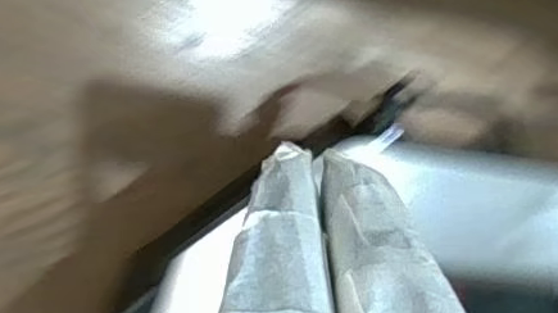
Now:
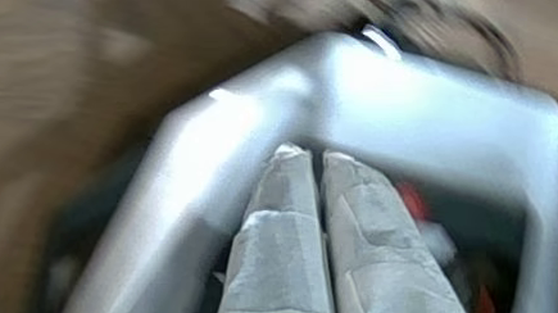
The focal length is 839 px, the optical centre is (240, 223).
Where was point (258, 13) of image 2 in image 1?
[247, 135]
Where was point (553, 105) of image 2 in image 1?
out of view
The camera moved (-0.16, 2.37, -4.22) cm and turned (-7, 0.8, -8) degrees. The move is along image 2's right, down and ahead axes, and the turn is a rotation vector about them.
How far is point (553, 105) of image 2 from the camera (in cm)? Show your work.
Same point in image 1: out of view, so can't triangulate
Estimated depth: about 74.0 cm
